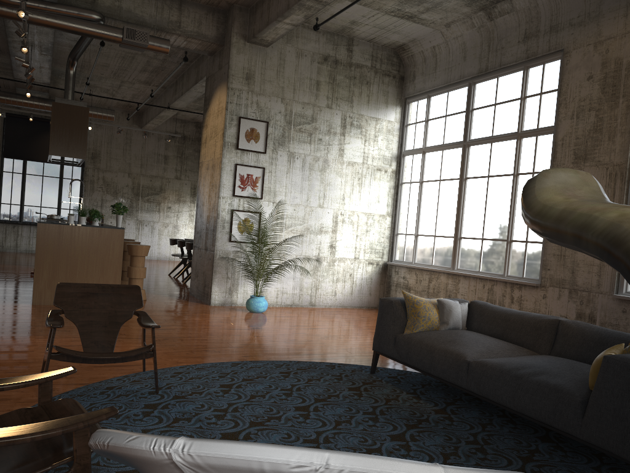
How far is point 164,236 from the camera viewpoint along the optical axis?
2020 cm

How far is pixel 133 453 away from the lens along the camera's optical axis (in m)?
1.08

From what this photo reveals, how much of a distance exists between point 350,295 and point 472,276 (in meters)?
2.69

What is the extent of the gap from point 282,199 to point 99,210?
11.4 metres

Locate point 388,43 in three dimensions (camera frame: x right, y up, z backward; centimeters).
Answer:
(144, 413, -1070)

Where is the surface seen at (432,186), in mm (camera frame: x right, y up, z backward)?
(2223, 1278, -10287)

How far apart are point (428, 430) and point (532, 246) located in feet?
16.1

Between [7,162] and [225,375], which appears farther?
[7,162]

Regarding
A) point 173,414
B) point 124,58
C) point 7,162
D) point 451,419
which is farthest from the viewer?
point 7,162

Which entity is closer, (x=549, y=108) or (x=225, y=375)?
(x=225, y=375)

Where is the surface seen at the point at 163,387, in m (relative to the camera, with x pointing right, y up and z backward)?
(-1.28, -1.13, -4.63)

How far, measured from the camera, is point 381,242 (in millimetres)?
11196

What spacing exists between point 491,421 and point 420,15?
726cm

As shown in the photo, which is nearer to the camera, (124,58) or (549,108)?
(549,108)

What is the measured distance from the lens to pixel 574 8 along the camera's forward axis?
25.1 feet

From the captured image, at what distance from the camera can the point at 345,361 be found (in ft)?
20.3

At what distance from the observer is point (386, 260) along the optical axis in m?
11.3

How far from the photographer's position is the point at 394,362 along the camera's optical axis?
637 centimetres

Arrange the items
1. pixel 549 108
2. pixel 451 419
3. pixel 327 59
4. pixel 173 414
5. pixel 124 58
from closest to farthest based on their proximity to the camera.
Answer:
pixel 173 414, pixel 451 419, pixel 549 108, pixel 327 59, pixel 124 58

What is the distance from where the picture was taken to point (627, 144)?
6.83 meters

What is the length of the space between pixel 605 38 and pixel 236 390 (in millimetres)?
6538

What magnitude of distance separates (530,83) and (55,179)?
15.8 m

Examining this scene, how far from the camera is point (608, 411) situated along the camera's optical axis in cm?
324
